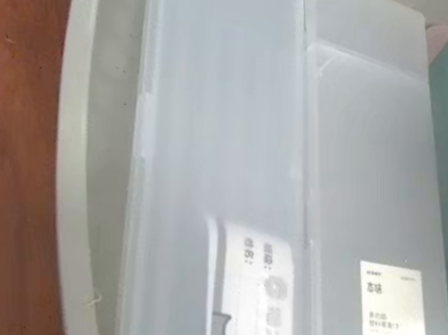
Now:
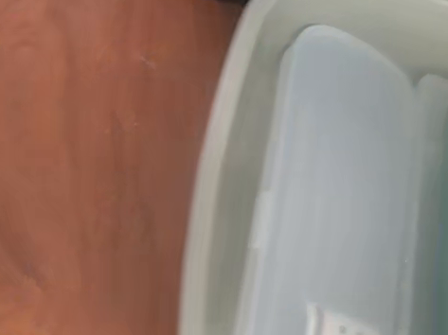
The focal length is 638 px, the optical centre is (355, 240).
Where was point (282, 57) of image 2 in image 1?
out of view
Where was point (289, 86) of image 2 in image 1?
out of view
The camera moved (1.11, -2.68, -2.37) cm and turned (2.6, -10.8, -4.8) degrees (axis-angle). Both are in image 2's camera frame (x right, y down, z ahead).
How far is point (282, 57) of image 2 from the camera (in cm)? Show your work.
In image 1: out of view, so can't triangulate
Depth ~ 30.8 cm
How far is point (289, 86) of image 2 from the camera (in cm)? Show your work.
In image 1: out of view, so can't triangulate
Depth ~ 30.4 cm
